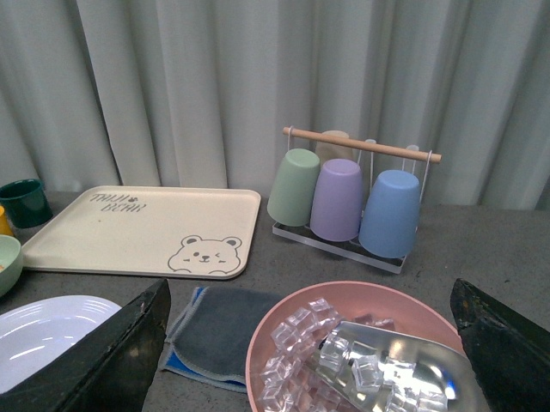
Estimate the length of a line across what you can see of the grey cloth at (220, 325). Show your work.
True size ≈ 12.8 cm
Endpoints: (199, 381), (235, 288)
Size in the image = √((235 − 199)² + (381 − 288)²) = 100 px
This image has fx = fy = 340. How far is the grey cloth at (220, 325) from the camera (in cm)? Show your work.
Distance from the camera = focal length × true size ÷ size in the image = 340 × 12.8 ÷ 100 = 43.5 cm
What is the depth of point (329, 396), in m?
0.317
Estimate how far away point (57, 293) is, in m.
0.494
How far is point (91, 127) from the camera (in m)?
0.677
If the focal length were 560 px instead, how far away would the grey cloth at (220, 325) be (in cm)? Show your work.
Distance from the camera = focal length × true size ÷ size in the image = 560 × 12.8 ÷ 100 = 71.7 cm
